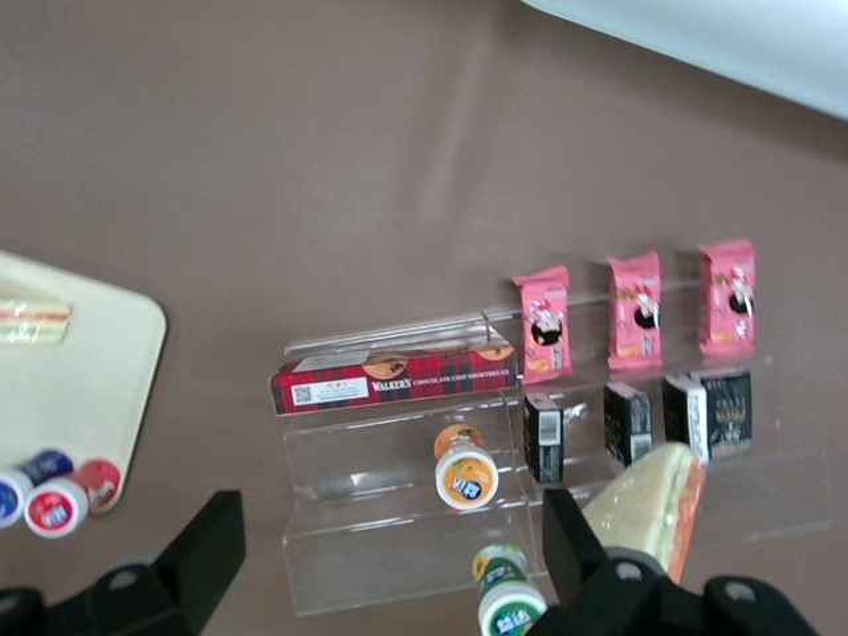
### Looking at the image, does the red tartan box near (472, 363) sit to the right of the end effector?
Yes

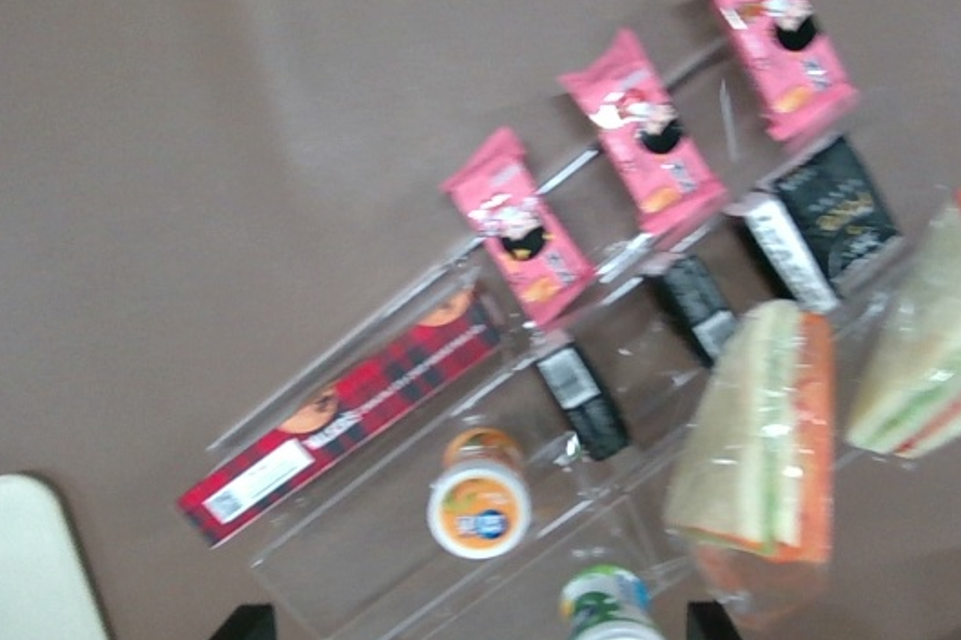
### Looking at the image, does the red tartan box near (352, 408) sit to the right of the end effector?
No

